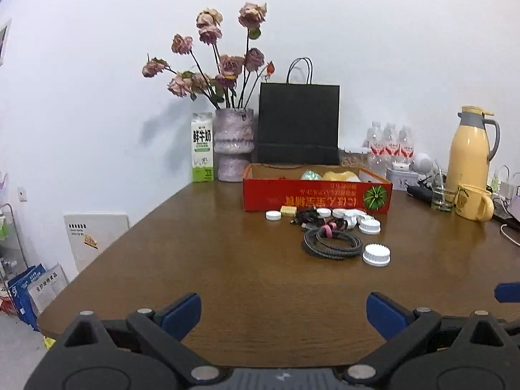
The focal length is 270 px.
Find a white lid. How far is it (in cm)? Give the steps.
Location: (376, 255)
Edges: (361, 255), (390, 255)
Apparent size = 390 - 361 = 29 px
Actual size: about 4.2 cm
Depth = focal length * actual size / apparent size = 270 * 4.2 / 29 = 39.1 cm
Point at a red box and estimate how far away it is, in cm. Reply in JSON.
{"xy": [317, 198], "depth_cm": 56.3}
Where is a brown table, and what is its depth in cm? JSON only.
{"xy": [221, 275], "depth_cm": 33.3}
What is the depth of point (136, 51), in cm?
76.3
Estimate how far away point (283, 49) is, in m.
0.789
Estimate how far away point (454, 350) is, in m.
0.060
